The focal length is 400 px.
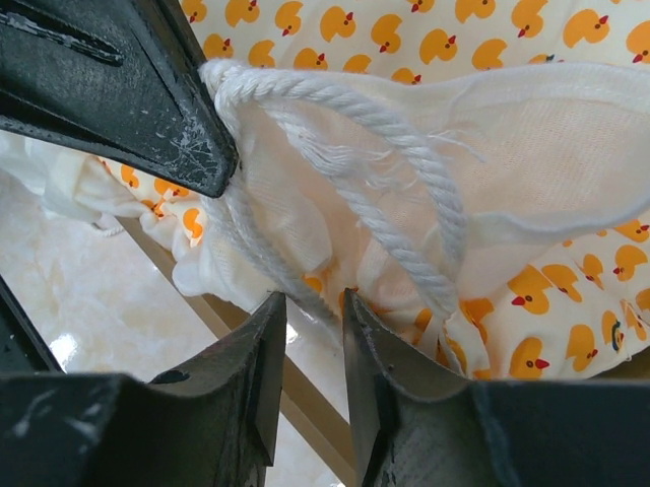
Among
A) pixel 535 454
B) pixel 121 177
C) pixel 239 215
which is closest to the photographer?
pixel 535 454

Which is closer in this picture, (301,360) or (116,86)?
(116,86)

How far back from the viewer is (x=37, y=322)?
14.13 inches

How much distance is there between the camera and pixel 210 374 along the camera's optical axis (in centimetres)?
7.7

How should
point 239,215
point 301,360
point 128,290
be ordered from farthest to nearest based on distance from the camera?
point 128,290 > point 301,360 > point 239,215

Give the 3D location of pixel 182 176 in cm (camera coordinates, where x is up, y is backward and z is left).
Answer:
(1.7, -9.7, 3.5)

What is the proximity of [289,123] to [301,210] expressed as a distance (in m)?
0.032

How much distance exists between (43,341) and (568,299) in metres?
0.414

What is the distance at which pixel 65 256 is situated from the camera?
0.361 metres

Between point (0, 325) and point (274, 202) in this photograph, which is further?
point (0, 325)

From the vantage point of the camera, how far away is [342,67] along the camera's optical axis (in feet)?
0.653

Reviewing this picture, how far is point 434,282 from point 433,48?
133mm

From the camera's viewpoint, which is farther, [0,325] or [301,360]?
[0,325]

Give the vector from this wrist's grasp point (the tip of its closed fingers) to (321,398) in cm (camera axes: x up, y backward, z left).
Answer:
(-7.9, -11.0, -0.1)

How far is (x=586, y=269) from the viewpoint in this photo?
16.5cm

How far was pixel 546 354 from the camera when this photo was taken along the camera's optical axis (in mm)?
119

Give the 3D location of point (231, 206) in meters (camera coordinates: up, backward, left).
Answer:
(0.011, -0.108, 0.025)

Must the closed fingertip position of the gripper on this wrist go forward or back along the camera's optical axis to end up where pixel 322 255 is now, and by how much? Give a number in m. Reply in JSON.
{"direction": "back", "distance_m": 0.021}

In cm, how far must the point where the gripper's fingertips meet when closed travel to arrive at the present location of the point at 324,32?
12.9

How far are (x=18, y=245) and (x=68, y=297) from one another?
76 mm

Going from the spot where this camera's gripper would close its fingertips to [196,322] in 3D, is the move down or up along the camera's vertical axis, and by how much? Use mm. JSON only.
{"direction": "down", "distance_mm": 43}

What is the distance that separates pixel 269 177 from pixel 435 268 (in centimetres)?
5.0

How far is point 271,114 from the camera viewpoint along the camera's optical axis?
0.090 m

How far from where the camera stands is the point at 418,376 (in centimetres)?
7.8

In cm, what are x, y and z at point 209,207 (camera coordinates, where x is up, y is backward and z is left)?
(1.1, -11.0, 3.2)

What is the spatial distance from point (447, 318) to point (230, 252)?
7.0 cm

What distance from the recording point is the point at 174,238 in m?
0.227
